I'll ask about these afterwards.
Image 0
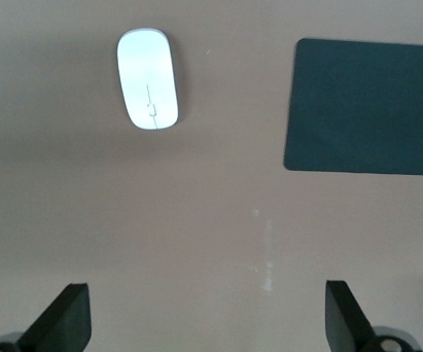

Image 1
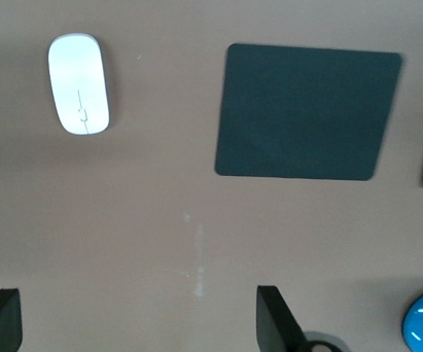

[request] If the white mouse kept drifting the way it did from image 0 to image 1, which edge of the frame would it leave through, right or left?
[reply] Left.
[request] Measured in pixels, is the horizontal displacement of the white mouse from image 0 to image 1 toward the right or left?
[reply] Left.
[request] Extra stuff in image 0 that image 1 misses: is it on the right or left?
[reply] Left.
